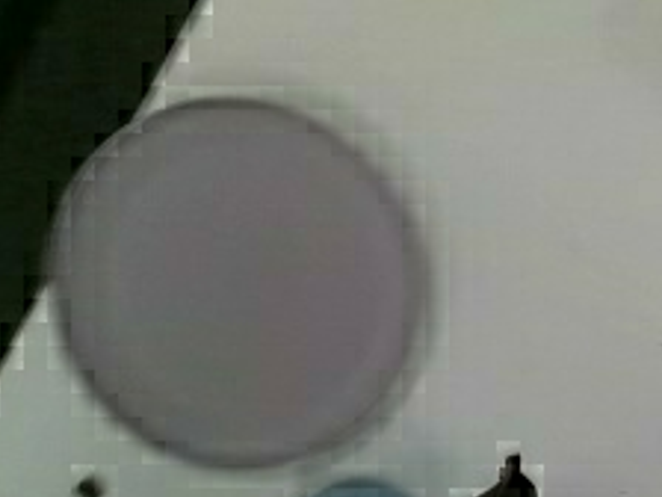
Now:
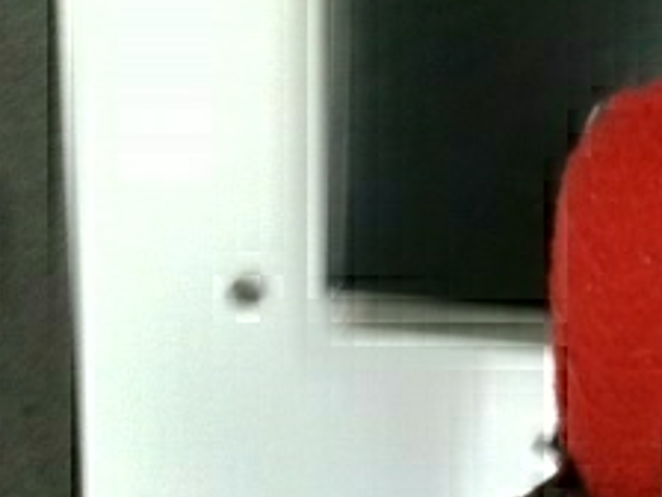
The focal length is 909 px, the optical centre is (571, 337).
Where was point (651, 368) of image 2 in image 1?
out of view
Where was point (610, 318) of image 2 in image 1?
out of view
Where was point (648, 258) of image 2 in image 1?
out of view
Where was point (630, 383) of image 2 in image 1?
out of view
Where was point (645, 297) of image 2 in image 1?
out of view
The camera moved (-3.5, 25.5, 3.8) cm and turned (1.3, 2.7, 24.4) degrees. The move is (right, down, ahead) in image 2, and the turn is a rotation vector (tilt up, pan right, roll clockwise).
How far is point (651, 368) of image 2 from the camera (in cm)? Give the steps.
Same point in image 1: out of view, so can't triangulate
Depth by eye ≈ 19.6 cm
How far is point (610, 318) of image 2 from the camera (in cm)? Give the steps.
Same point in image 1: out of view, so can't triangulate
Depth by eye ≈ 19.7 cm
